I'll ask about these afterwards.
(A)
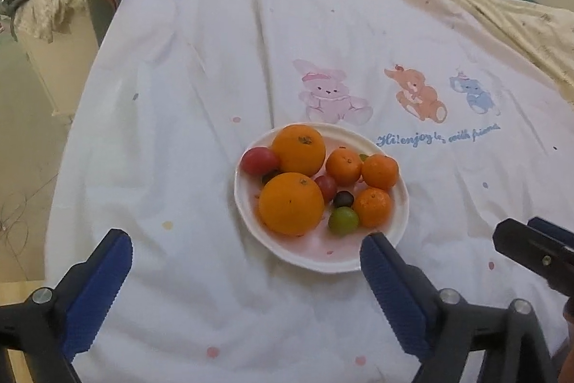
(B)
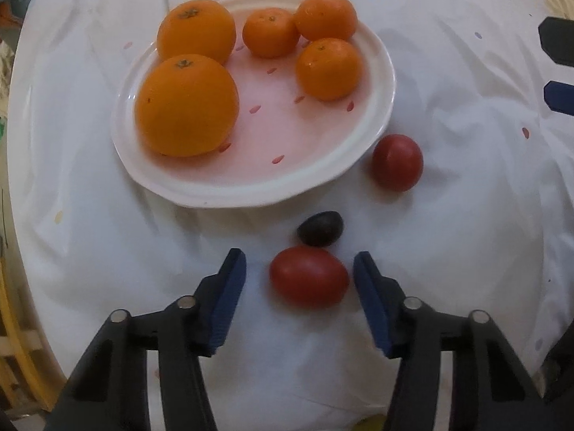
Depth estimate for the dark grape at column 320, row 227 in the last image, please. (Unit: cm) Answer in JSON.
{"estimate_cm": 12.1}
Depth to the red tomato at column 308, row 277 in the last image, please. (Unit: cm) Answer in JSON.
{"estimate_cm": 10.7}
